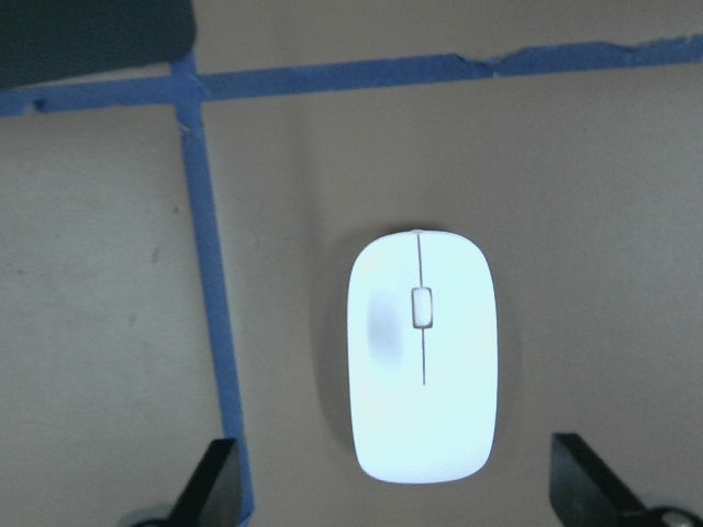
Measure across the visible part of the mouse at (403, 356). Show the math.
Physical span ≈ 5.7 cm
Edge pixels: (348, 356), (497, 356)
Span in pixels = 497 − 348 = 149 px
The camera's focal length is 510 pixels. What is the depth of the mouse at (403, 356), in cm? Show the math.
Depth = focal length × physical span ÷ span in pixels = 510 × 5.7 ÷ 149 = 19.5 cm
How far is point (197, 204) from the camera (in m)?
0.20
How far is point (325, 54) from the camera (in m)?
0.19
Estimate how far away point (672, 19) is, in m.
0.18
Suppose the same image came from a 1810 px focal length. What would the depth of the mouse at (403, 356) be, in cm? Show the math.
Depth = focal length × physical span ÷ span in pixels = 1810 × 5.7 ÷ 149 = 69.2 cm
